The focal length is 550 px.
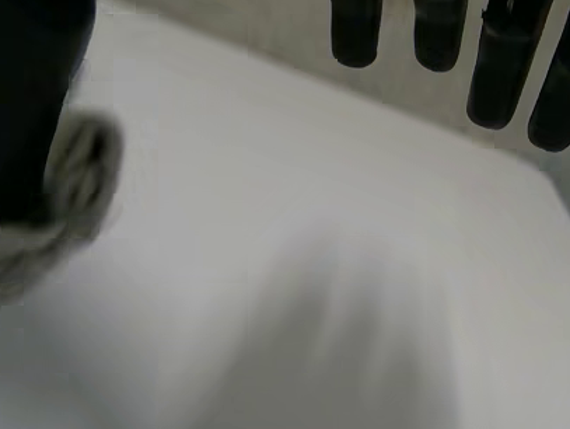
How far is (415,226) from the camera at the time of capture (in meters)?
0.417

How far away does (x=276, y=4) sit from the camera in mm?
633

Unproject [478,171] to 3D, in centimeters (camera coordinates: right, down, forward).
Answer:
(20.0, -4.4, 56.1)

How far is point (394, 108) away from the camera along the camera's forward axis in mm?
651

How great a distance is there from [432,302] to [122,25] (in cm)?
42.9

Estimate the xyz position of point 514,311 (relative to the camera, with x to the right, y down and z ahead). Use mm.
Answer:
(158, 67, 363)

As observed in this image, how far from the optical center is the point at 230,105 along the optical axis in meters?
0.508

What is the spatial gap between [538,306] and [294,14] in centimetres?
42.0

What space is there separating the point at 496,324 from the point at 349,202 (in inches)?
5.47

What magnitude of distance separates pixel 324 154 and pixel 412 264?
0.144 metres

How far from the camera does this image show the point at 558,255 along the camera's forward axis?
0.458 metres

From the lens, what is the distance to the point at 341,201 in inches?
16.36

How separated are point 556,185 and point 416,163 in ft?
0.775

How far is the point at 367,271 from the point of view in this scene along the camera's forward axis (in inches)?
13.86

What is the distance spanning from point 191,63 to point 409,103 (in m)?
0.253

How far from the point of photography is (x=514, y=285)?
0.391m

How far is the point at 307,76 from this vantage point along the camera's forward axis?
64.9cm

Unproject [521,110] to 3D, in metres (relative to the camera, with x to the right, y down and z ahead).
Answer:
(0.272, -0.120, 0.622)
